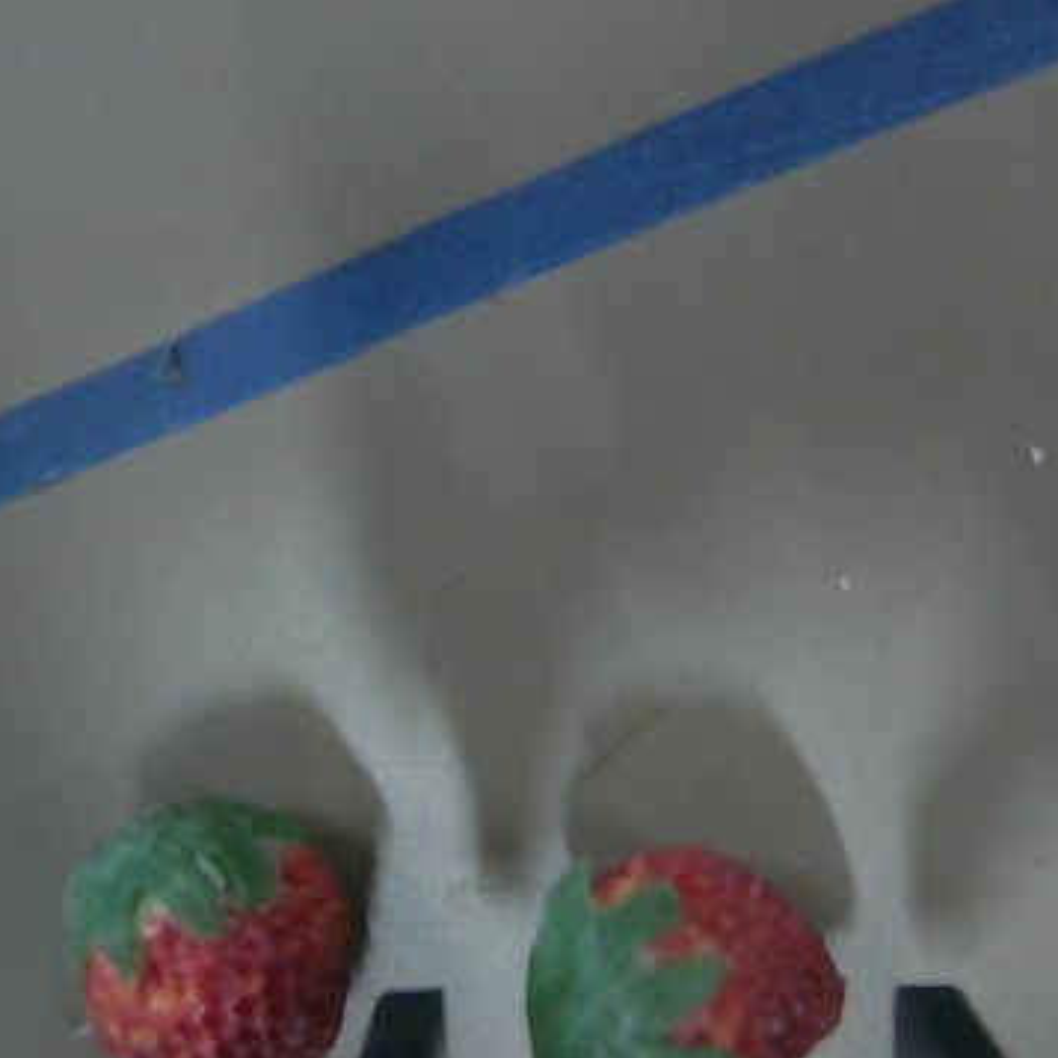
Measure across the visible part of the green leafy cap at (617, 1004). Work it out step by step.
Real size ≈ 2.1 cm
Edge pixels: (530, 1019), (722, 986)
Apparent size = sqrt((722 - 530)^2 + (1019 - 986)^2) = 195 px
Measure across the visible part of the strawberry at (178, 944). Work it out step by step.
Real size ≈ 3.1 cm
Edge pixels: (72, 960), (351, 920)
Apparent size = sqrt((351 - 72)^2 + (960 - 920)^2) = 282 px
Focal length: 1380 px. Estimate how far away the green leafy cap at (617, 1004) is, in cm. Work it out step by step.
Distance = focal length * real size / apparent size = 1380 * 2.1 / 195 = 14.9 cm
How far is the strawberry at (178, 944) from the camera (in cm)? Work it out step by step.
Distance = focal length * real size / apparent size = 1380 * 3.1 / 282 = 15.2 cm
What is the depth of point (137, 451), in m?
0.16
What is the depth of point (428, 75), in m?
0.15
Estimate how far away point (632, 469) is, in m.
0.15
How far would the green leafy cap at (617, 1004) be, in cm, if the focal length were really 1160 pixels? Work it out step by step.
Distance = focal length * real size / apparent size = 1160 * 2.1 / 195 = 12.5 cm
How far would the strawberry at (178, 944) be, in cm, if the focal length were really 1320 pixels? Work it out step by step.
Distance = focal length * real size / apparent size = 1320 * 3.1 / 282 = 14.5 cm
